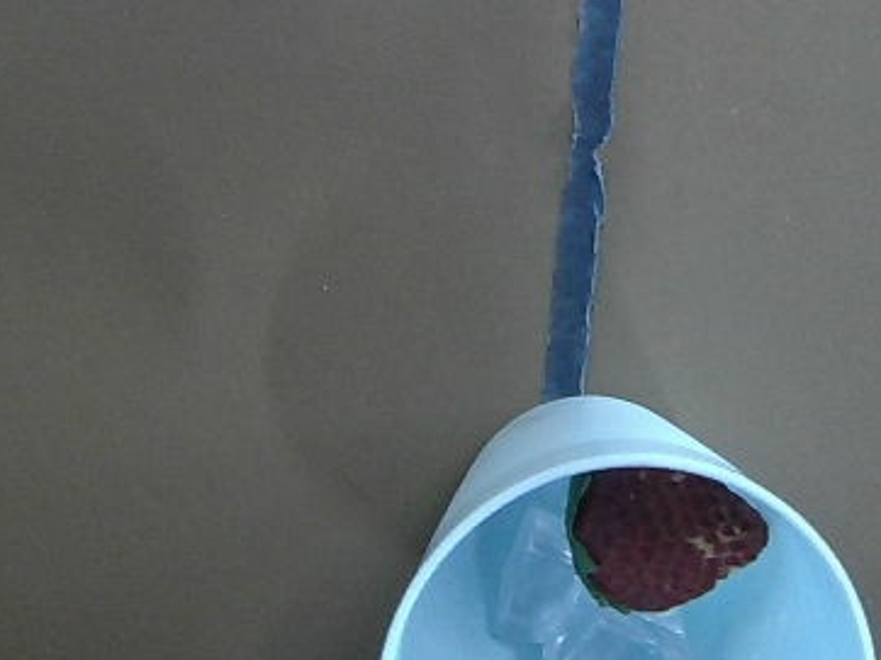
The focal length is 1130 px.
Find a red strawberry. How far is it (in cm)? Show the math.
Pixel: (663, 539)
Endpoints: (573, 540), (765, 540)
Size in pixels = 765 - 573 = 192 px
True size ≈ 3.7 cm
Depth = focal length · true size / size in pixels = 1130 · 3.7 / 192 = 21.8 cm
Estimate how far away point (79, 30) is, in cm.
24.4
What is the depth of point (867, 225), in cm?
25.7
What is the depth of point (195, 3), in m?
0.25
